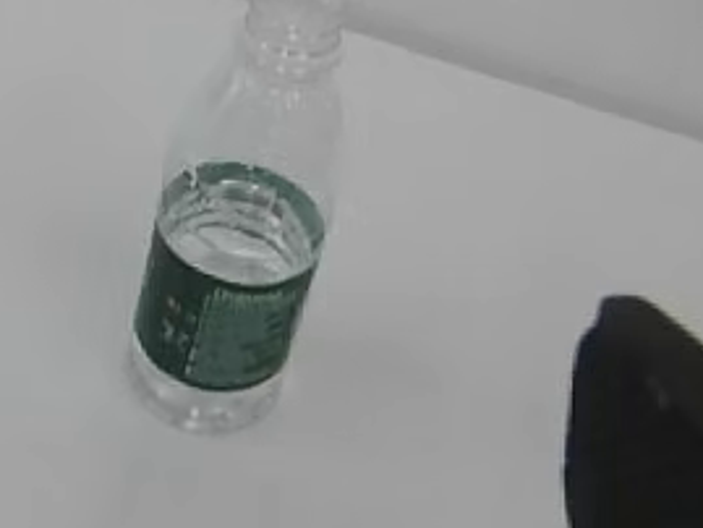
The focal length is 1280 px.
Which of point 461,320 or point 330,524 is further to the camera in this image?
point 461,320

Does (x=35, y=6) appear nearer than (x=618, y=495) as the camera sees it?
No

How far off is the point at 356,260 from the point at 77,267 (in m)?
0.119

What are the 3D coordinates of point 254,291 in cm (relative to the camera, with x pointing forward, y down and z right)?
(41.5, 0.9, -3.1)

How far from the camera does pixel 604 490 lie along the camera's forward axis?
11.8 centimetres

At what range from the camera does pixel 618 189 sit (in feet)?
2.071

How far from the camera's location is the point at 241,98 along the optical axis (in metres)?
0.381

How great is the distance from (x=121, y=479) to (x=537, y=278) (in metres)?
0.213

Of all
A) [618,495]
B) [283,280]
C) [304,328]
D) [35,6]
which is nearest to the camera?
[618,495]

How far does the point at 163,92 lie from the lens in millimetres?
599

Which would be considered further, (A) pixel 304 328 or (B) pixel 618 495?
(A) pixel 304 328

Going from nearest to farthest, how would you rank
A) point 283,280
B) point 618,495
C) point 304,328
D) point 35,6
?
point 618,495
point 283,280
point 304,328
point 35,6

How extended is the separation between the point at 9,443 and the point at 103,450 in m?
0.032

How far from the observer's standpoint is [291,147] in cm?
39.6

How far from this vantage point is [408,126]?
627mm

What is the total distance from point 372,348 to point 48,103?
0.188 metres

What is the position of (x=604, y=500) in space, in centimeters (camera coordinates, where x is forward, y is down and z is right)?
(11.8, 2.0, 2.2)

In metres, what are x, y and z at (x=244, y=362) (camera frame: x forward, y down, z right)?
(0.440, 0.033, -0.036)

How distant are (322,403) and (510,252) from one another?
133 millimetres

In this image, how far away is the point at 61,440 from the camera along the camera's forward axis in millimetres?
448

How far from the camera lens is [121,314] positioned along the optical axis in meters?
0.495

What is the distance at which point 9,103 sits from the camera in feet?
1.854

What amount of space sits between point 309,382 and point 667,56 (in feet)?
0.962
